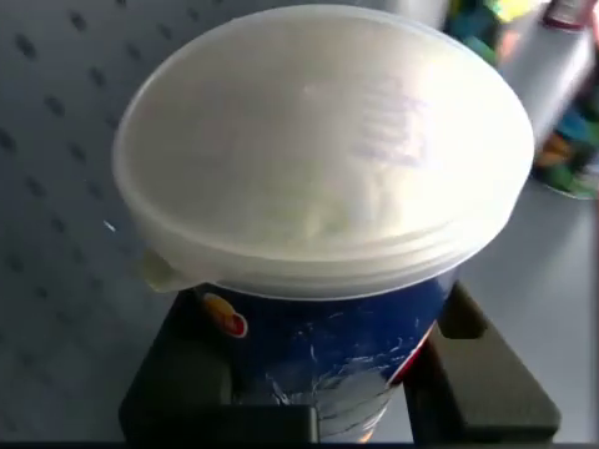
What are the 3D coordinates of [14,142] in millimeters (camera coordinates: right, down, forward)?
(-125, -36, 175)

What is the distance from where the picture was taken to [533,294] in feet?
1.01

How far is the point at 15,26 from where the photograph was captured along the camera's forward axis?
0.16 meters

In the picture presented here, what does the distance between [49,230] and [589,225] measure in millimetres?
400

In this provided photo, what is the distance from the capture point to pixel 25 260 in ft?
0.65

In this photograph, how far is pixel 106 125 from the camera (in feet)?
0.72

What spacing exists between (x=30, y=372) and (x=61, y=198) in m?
0.10

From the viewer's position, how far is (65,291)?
0.23 metres

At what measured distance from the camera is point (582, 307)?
0.30 m

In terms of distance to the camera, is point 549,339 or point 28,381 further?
point 549,339

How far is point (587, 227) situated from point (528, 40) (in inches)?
14.94

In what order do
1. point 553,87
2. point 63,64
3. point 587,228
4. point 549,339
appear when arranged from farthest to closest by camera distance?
point 553,87, point 587,228, point 549,339, point 63,64

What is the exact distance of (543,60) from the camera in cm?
57.0

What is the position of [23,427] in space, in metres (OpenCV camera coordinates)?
(-0.157, 0.115, 0.224)

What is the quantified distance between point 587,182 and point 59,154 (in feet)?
1.30

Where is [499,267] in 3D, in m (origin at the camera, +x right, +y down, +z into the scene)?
(0.155, 0.034, 0.326)

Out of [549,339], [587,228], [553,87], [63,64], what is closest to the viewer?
[63,64]

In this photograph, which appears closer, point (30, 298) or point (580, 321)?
point (30, 298)

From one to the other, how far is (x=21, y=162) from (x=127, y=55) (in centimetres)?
8.3

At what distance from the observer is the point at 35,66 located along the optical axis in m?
0.17

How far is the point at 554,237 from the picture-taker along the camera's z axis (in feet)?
1.13

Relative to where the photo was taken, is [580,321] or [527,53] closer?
[580,321]

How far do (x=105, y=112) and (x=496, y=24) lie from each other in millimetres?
289
